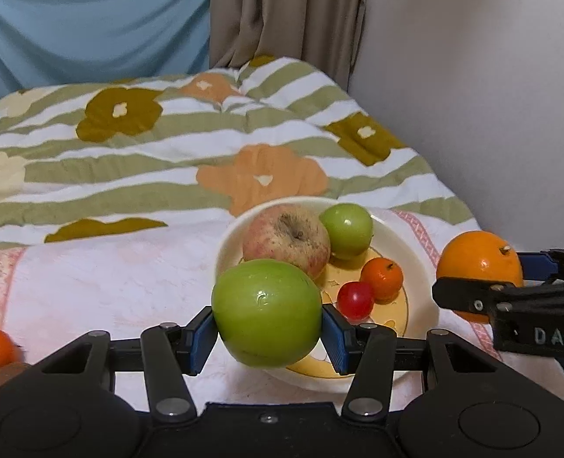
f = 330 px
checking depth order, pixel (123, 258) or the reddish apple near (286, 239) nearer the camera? the reddish apple near (286, 239)
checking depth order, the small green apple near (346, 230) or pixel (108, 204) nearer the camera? the small green apple near (346, 230)
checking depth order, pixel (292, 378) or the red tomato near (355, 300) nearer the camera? pixel (292, 378)
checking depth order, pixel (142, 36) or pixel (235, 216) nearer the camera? pixel (235, 216)
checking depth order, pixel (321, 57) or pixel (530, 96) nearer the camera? pixel (530, 96)
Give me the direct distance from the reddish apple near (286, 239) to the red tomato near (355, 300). roughly 77 mm
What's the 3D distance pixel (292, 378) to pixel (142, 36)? roughly 1416 mm
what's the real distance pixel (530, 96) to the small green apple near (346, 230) roughly 771 mm
